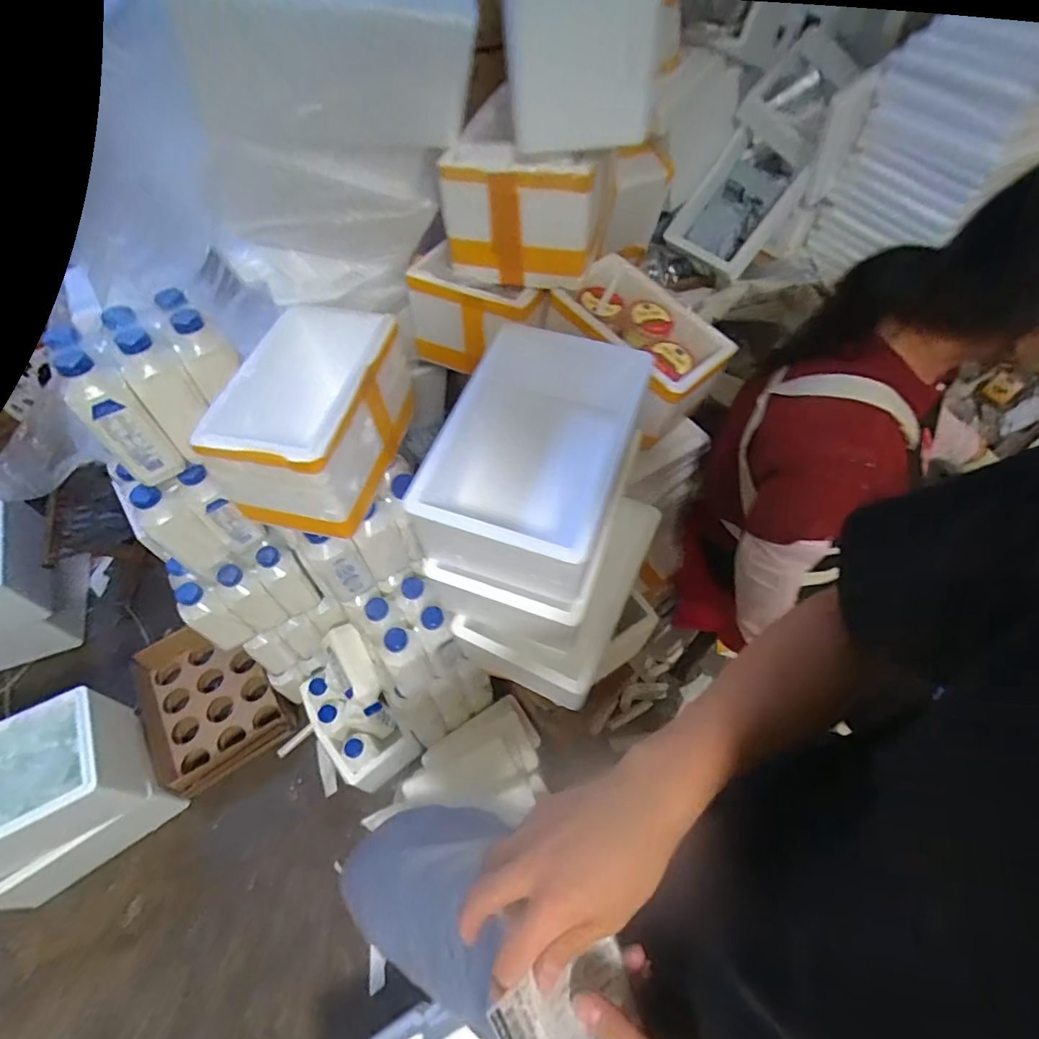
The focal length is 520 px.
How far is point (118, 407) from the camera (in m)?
0.702
